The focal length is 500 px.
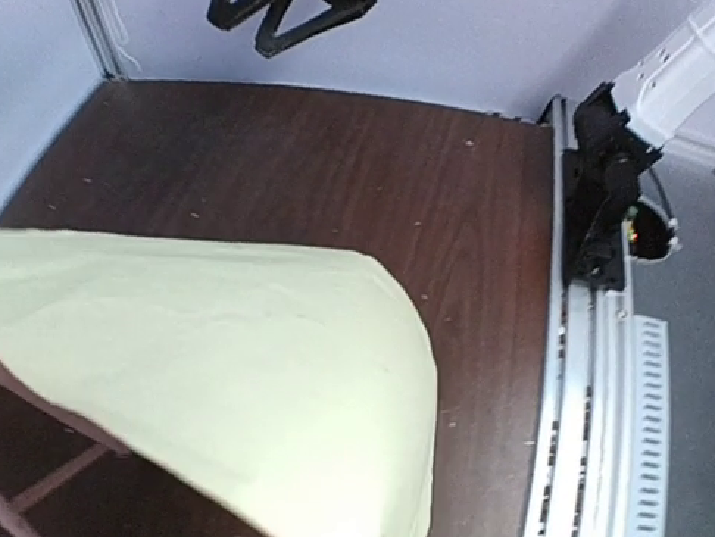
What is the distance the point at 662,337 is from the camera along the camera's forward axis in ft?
1.402

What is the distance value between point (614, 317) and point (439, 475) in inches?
9.26

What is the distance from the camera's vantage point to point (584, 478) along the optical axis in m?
0.360

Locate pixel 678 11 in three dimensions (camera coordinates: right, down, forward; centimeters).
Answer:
(40.0, -33.6, 48.1)

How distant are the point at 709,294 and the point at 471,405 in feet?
1.018

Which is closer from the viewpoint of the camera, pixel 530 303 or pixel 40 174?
pixel 530 303

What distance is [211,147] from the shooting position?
59.6cm

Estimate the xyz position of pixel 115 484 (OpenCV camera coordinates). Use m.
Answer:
(-0.214, 0.184, 0.369)

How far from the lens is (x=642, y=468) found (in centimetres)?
35.7

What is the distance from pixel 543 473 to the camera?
0.365m

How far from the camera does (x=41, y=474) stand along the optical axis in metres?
0.371

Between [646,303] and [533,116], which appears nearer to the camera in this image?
[646,303]

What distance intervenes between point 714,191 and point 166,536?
2.423ft

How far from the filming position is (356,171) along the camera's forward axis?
561 millimetres

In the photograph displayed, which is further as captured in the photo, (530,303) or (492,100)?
(492,100)

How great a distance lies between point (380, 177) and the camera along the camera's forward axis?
0.555 metres

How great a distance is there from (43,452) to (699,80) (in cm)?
66.9

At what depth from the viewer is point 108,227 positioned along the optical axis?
0.531 metres

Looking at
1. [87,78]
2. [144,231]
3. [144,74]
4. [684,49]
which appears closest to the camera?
[684,49]

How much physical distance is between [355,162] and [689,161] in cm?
46.0

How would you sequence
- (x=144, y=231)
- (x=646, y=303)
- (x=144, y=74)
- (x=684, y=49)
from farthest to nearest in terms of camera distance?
(x=144, y=74), (x=144, y=231), (x=646, y=303), (x=684, y=49)

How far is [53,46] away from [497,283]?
2.381ft

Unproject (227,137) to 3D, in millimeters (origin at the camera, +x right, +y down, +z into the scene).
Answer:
(-166, -169, 606)
